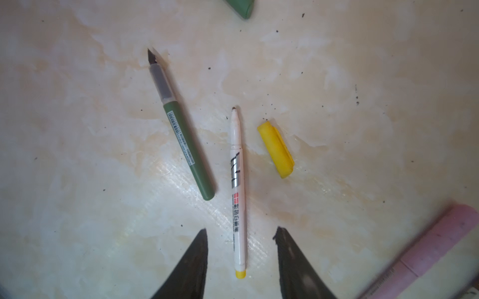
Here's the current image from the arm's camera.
- A tight bounding box around the yellow cap near 276,150 must grow to also include the dark green pen near 181,134. Which side edge has to be pushed outward, the left or right one?
- left
- To nest the dark green pen near 181,134 onto the yellow cap near 276,150, which horizontal direction must the dark green pen near 181,134 move as the camera sees it: left or right?
- right
- Counting pixel rows from the top of the image, which of the dark green pen near 181,134 or the white-and-yellow pen near 237,181 has the higher row index?
- the white-and-yellow pen
- If detections are sorted by top-left-origin y in ascending order, which comes first, the white-and-yellow pen near 237,181 or the dark green pen near 181,134?
- the dark green pen
